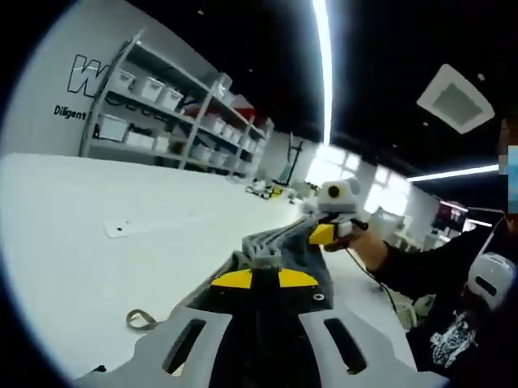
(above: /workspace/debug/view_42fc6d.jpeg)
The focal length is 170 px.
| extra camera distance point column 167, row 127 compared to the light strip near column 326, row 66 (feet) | 2.2 |
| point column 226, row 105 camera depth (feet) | 8.8 |
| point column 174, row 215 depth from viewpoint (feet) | 1.3 |
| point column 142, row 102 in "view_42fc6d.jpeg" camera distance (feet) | 4.4 |
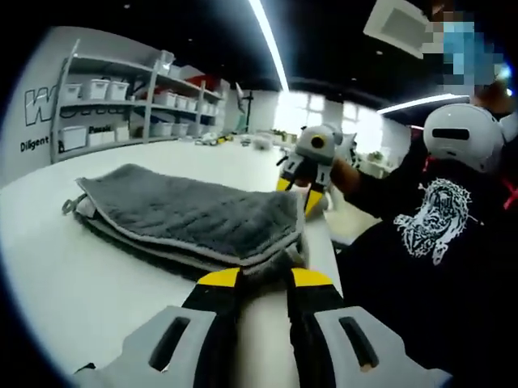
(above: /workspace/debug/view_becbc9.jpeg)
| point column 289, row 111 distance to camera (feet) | 18.0 |
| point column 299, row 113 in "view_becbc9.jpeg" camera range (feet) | 17.8 |
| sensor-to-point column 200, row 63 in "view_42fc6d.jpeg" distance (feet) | 7.9 |
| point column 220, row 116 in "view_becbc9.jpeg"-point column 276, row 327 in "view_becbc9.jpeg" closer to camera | point column 276, row 327 in "view_becbc9.jpeg" |
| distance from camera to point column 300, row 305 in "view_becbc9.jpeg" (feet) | 0.2 |
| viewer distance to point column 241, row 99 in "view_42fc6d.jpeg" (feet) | 13.4 |
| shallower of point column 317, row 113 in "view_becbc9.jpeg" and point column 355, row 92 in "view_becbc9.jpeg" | point column 355, row 92 in "view_becbc9.jpeg" |
